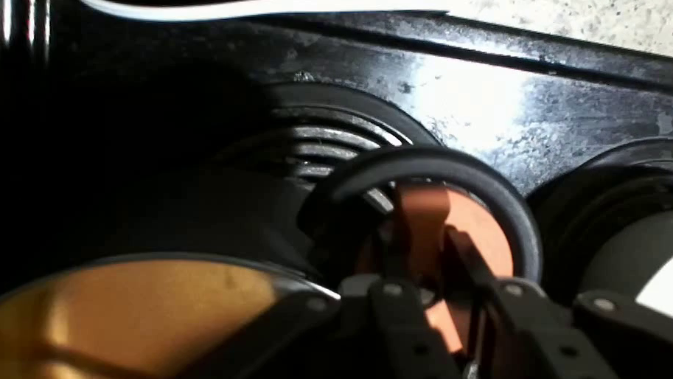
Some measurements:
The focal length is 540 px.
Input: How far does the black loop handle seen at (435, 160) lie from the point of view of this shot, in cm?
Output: Approximately 17.2 centimeters.
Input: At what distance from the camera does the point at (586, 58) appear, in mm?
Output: Approximately 331 millimeters.
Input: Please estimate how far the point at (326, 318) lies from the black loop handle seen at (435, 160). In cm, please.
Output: Approximately 7.6 centimeters.
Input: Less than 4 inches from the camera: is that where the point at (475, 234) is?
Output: No.
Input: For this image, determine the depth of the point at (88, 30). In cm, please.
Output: Approximately 29.3 centimeters.
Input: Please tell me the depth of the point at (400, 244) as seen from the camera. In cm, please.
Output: Approximately 16.2 centimeters.
